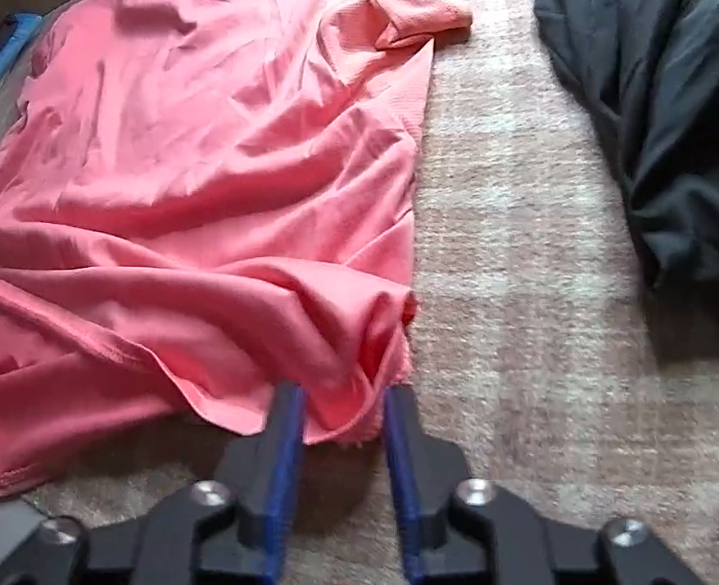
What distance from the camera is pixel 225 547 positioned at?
0.070 meters

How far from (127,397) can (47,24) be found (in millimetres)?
568

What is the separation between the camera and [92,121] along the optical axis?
0.326 meters

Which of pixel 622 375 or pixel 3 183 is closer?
pixel 622 375

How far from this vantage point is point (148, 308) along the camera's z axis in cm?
20.8

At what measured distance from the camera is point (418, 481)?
84 mm

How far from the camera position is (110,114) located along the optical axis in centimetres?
31.7

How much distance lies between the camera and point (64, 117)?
0.345 metres

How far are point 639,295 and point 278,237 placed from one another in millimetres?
148

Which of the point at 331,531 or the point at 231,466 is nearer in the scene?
the point at 231,466

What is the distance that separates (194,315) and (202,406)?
0.037 metres

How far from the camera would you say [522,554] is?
6.4cm

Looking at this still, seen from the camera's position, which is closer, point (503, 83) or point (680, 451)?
point (680, 451)

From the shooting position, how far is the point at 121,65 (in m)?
0.345

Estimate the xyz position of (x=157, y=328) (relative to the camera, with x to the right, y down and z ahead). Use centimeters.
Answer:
(-8.5, 1.6, 20.2)

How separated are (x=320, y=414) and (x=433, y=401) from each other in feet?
0.132

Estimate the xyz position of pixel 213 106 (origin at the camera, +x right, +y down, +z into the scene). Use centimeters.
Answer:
(-8.6, -10.9, 27.5)
